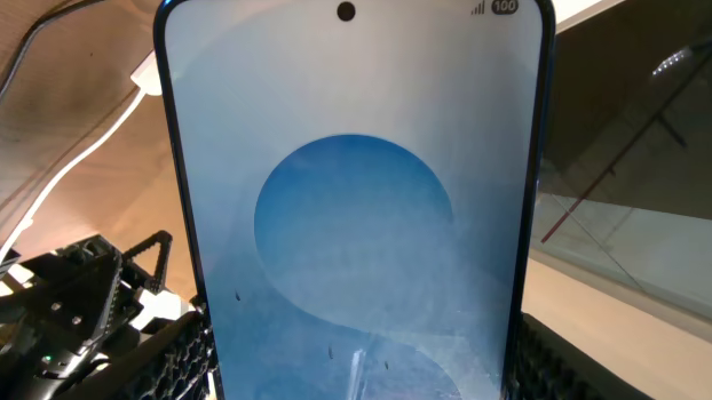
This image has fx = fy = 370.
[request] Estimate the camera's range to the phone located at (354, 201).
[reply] 8.0 cm
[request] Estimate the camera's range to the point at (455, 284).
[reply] 8.4 cm
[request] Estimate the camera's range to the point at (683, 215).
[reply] 156.5 cm
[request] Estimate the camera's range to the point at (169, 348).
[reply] 7.4 cm
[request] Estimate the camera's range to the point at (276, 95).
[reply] 7.5 cm
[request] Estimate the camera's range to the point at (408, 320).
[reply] 8.7 cm
